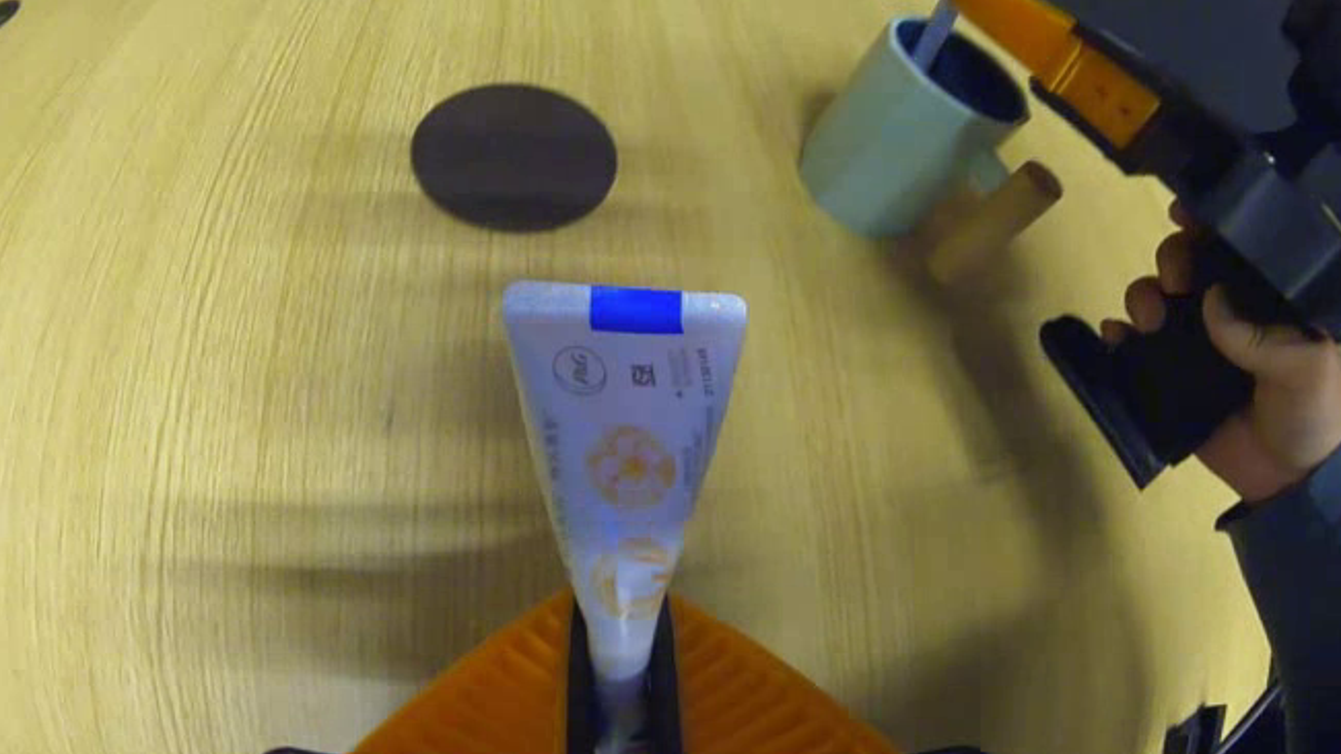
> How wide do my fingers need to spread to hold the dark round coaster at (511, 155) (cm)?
8.7 centimetres.
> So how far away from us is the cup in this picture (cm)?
24.9 centimetres.
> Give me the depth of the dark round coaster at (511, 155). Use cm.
27.1 centimetres.
